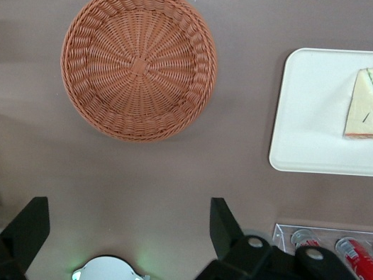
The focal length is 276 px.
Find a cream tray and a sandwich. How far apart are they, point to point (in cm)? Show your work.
Cream tray: pixel (312, 116), depth ≈ 57.5 cm
Sandwich: pixel (362, 104), depth ≈ 55.6 cm
Difference in the image plane ≈ 9.3 cm
Depth difference = 57.5 - 55.6 = 1.9 cm
Straight-line distance = sqrt(difference in the image plane^2 + depth difference^2) = sqrt(9.3^2 + 1.9^2) = 9.5 cm
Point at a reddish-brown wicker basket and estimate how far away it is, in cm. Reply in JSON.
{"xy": [137, 72], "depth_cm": 56.0}
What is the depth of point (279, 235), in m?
0.655
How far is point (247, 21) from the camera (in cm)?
53.3
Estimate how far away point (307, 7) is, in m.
0.520
